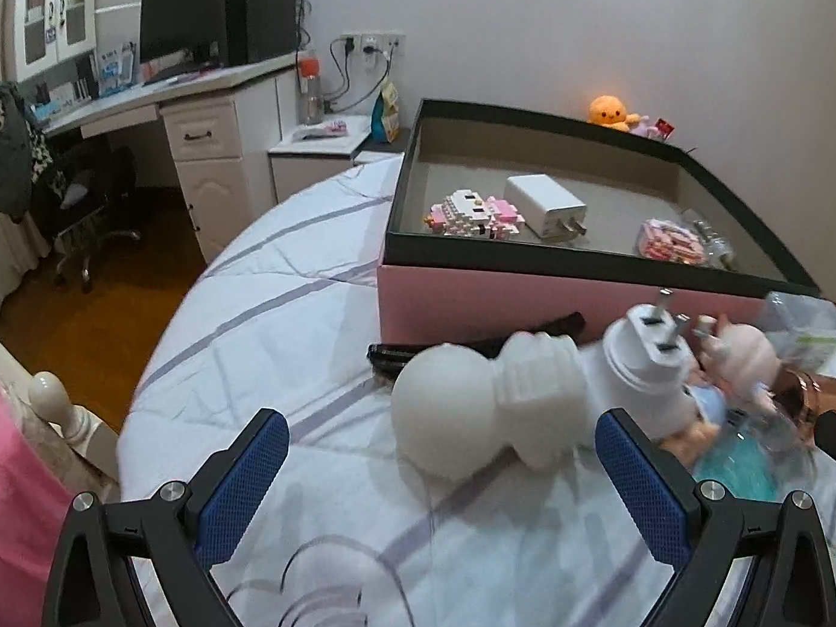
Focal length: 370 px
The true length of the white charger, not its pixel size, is 6.5 cm.
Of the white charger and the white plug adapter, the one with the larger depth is the white charger.
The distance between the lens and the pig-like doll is 12.6 cm.
